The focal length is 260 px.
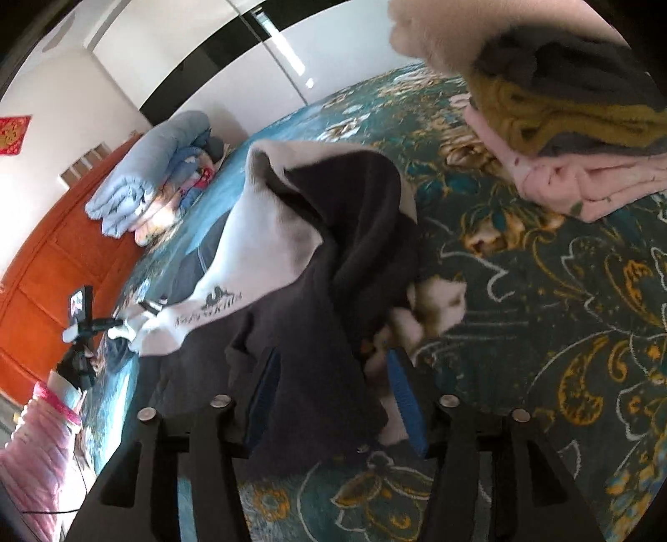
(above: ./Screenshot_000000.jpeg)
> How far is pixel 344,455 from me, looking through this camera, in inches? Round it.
Pixel 344,455 sits about 6 inches away.
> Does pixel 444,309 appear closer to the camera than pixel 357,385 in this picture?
no
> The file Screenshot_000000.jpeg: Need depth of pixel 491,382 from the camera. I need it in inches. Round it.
Its depth is about 5 inches.
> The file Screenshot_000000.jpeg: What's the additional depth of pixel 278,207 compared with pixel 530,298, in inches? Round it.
Pixel 278,207 sits 4 inches further back.
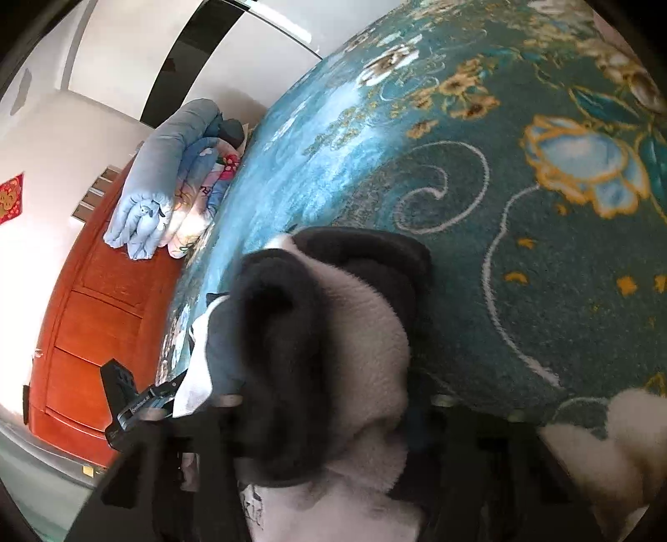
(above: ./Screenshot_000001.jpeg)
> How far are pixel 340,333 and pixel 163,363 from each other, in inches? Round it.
Just about 37 inches.
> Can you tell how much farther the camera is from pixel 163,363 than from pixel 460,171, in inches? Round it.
Pixel 163,363 is farther by 24 inches.
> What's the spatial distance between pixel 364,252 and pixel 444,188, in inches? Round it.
Just about 3 inches.
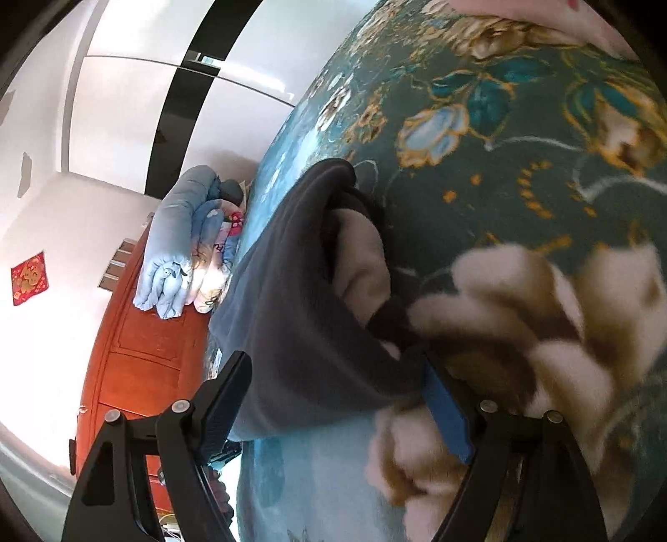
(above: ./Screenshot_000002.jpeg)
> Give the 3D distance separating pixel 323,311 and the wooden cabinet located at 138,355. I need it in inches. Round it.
Estimated: 48 inches.
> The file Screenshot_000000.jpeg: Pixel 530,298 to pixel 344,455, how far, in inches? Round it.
They're about 7 inches apart.
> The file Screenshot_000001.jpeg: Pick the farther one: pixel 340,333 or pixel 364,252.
Looks like pixel 364,252.
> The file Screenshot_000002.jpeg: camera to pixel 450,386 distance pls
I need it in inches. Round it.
I'd estimate 3 inches.
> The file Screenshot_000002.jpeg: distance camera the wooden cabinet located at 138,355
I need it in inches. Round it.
It's roughly 36 inches from the lens.
